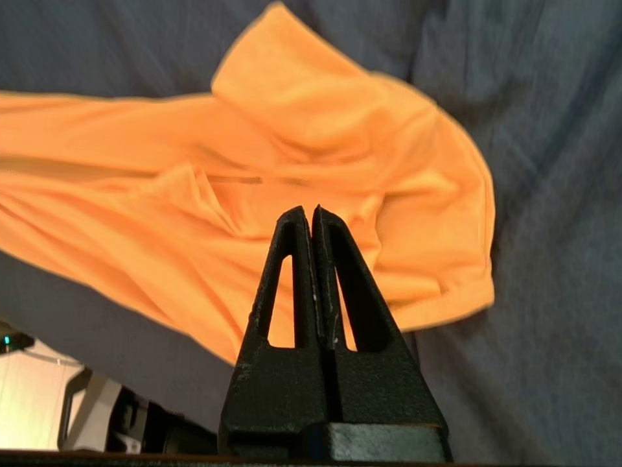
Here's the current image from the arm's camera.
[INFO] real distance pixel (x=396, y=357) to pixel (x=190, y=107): 10 inches.
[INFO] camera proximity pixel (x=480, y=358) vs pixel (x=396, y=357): Pixel (x=396, y=357).
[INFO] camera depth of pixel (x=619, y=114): 9 inches.
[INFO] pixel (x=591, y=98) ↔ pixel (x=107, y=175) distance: 13 inches.
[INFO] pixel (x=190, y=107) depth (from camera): 11 inches.
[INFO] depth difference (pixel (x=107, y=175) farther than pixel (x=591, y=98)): 3 inches.
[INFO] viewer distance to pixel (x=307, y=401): 3 inches.
